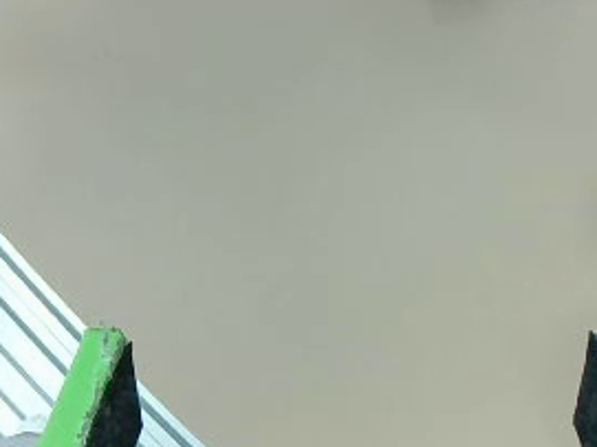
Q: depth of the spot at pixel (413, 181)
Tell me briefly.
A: 42.6 cm or so.
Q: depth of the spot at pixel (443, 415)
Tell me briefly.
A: 43.4 cm or so.
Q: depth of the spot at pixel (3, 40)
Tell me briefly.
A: 45.2 cm or so.
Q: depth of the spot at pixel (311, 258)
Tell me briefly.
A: 43.7 cm or so.
